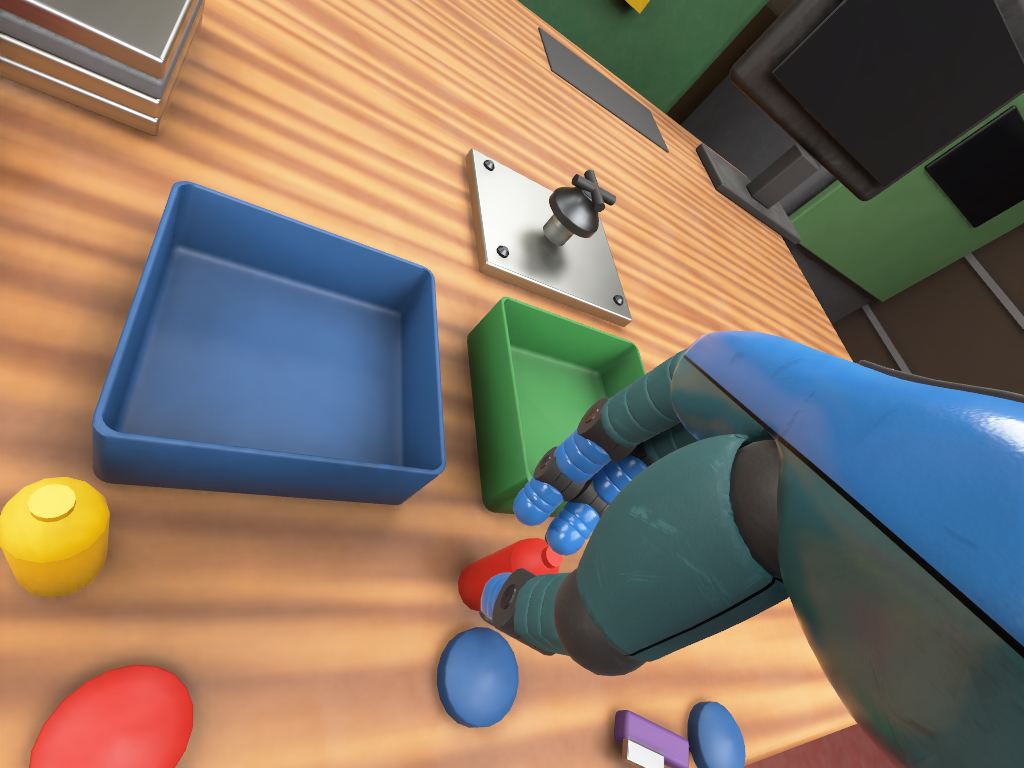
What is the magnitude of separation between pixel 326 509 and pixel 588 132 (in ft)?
2.300

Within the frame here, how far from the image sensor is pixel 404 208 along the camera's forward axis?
1.345 feet

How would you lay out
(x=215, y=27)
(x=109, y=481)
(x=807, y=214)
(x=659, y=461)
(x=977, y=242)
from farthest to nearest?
(x=977, y=242) → (x=807, y=214) → (x=215, y=27) → (x=109, y=481) → (x=659, y=461)

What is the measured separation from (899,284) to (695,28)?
192.9 cm

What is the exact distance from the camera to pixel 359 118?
435 millimetres

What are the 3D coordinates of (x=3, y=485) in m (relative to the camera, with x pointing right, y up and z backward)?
(-0.194, -0.039, -0.189)

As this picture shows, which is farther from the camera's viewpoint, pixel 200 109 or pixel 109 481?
pixel 200 109

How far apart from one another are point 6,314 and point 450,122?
424 mm

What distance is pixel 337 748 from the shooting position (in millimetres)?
208

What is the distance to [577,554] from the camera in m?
0.335

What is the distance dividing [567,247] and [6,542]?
0.457 m

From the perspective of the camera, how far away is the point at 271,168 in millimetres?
347

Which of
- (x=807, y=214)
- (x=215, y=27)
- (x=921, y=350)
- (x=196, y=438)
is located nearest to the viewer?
(x=196, y=438)

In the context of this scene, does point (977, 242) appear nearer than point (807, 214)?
No

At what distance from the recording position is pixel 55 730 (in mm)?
159

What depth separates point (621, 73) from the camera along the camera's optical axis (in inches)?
69.08

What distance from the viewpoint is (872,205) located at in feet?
7.106

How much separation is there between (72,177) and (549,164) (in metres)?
0.478

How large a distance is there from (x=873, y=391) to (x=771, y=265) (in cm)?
104.6

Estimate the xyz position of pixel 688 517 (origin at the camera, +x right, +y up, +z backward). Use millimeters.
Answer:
(29, -22, -80)

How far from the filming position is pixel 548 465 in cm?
17.3

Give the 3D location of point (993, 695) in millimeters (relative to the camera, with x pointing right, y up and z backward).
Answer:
(43, -28, -44)
